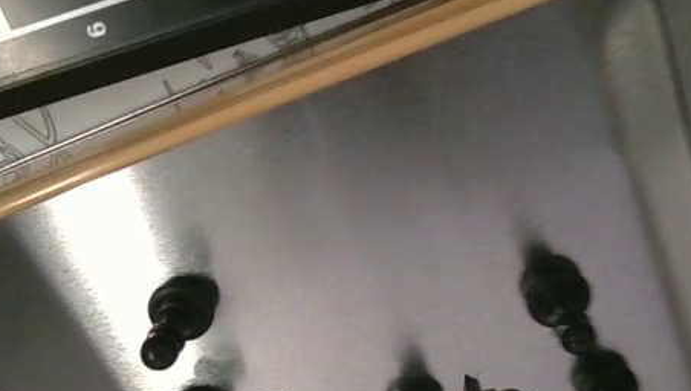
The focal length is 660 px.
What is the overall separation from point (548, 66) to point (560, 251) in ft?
0.15

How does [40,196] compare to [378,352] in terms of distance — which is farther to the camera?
[378,352]

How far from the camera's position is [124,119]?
0.493 feet

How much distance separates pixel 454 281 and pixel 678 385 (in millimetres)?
67

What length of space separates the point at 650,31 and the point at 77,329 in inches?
5.95

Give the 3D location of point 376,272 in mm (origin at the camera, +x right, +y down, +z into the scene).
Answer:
(8, 19, 158)

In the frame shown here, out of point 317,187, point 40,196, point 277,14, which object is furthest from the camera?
point 317,187

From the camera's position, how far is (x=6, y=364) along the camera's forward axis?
0.558 ft

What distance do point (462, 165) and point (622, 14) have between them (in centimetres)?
4.7

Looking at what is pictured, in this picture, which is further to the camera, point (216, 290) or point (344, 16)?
point (216, 290)

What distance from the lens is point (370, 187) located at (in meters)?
0.15

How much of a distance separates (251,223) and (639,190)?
91mm

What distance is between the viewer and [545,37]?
0.14 metres

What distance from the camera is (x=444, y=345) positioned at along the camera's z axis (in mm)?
164

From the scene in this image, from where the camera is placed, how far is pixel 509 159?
0.15m

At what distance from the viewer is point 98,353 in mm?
168

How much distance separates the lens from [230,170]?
5.93 inches

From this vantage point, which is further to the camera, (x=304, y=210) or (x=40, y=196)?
(x=304, y=210)

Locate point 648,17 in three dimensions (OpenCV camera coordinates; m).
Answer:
(0.065, -0.038, 0.135)

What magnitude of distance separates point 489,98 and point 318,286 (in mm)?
60

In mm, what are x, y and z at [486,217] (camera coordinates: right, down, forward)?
(33, 5, 152)

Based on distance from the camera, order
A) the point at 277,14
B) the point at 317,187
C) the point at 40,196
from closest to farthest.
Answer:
1. the point at 40,196
2. the point at 277,14
3. the point at 317,187

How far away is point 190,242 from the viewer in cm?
15.7
